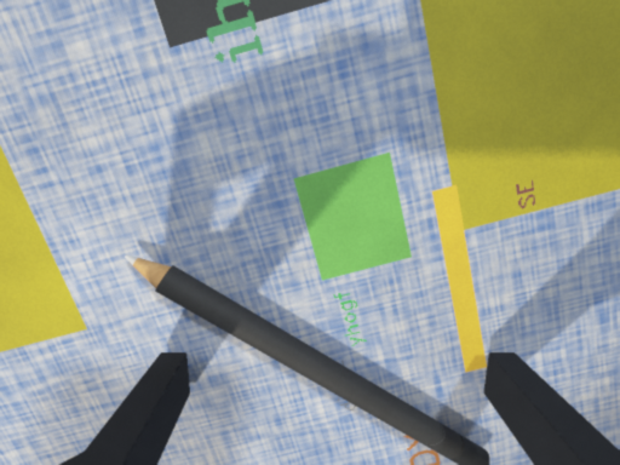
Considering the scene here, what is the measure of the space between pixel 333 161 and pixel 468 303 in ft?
0.198

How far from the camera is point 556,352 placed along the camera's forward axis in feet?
0.392

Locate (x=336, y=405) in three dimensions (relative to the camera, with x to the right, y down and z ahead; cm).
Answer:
(0.9, 5.7, 12.2)

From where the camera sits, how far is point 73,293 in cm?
11.0

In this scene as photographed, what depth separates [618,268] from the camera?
113 millimetres

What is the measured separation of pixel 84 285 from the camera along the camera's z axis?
0.109m

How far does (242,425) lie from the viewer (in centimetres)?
12.3

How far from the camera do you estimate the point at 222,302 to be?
105 millimetres

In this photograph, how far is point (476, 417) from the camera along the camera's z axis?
12.5 cm

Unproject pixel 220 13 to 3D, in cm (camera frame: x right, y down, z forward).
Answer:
(-2.2, -5.5, 9.2)

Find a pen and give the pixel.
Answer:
(308, 361)

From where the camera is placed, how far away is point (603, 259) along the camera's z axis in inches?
4.40
